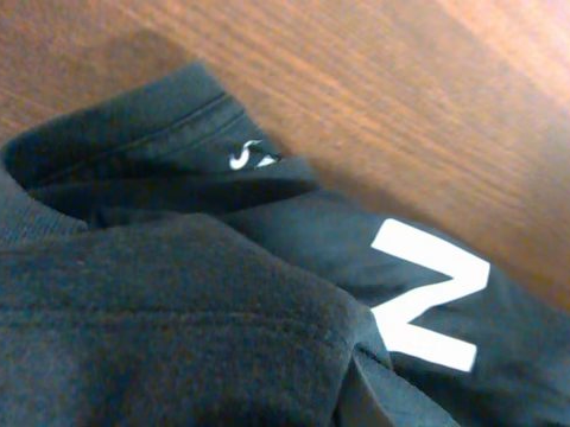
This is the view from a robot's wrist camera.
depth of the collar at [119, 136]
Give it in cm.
13.2 centimeters.
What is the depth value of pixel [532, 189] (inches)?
9.9 inches.
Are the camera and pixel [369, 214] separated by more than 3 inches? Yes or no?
Yes.
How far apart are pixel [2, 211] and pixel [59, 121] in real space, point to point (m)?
0.032 meters.
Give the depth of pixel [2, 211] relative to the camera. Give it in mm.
108 millimeters.
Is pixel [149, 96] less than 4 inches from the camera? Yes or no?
No.
